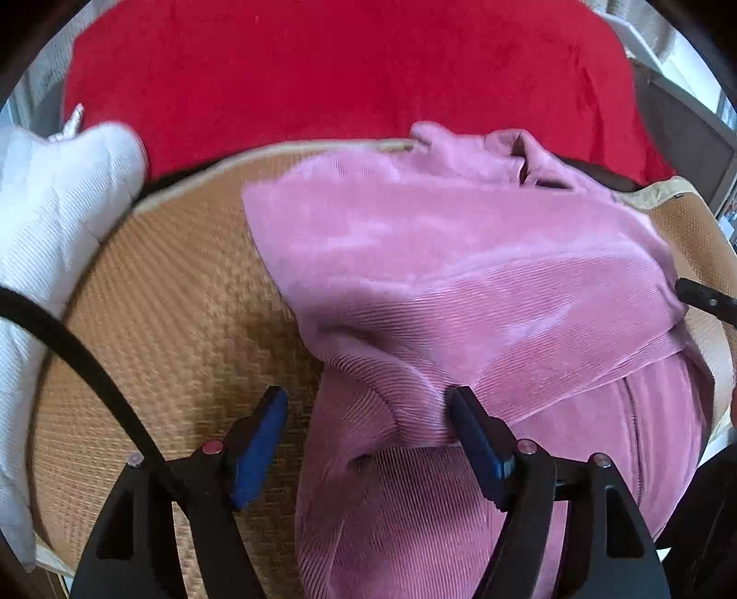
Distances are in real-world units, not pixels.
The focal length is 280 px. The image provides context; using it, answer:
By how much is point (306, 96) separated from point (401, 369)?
313 millimetres

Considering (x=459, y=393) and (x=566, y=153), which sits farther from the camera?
(x=566, y=153)

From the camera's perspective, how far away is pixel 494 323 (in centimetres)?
12.4

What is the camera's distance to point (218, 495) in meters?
0.055

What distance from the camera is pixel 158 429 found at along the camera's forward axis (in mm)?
123

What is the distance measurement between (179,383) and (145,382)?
29 millimetres

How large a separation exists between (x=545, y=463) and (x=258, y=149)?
37.5 cm

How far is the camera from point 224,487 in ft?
0.200

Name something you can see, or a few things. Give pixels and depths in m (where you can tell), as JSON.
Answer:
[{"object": "red blanket", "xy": [345, 69]}, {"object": "white quilted cushion", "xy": [55, 221]}, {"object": "pink corduroy garment", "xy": [460, 276]}, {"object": "woven tan mat", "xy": [175, 322], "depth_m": 0.167}]

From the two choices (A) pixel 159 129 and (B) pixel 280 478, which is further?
(A) pixel 159 129

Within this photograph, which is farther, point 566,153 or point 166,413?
point 566,153

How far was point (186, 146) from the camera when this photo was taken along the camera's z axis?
0.245 m

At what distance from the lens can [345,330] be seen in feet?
0.404

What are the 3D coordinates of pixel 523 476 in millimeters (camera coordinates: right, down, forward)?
(44, 46, 61)

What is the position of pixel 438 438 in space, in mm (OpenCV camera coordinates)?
(28, 49, 101)

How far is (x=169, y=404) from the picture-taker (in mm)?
133

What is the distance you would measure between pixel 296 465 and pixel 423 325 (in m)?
0.094

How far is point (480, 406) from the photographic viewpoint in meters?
0.093
